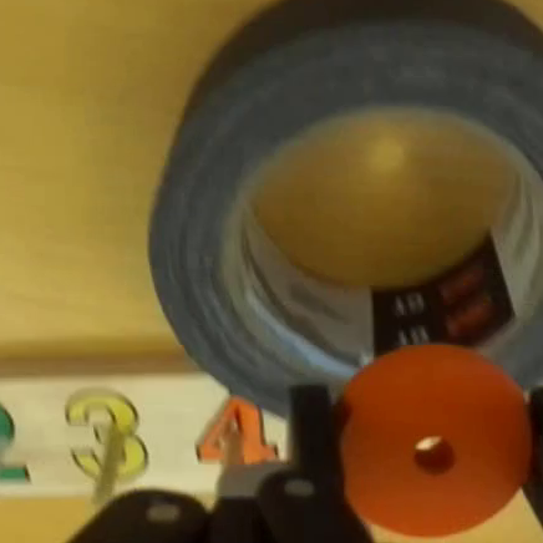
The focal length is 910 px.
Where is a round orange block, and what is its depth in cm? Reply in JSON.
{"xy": [432, 404], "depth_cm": 16.1}
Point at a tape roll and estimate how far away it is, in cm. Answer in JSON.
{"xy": [389, 42], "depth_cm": 19.7}
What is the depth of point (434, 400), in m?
0.16
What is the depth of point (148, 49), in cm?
24.9
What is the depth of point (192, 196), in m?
0.22
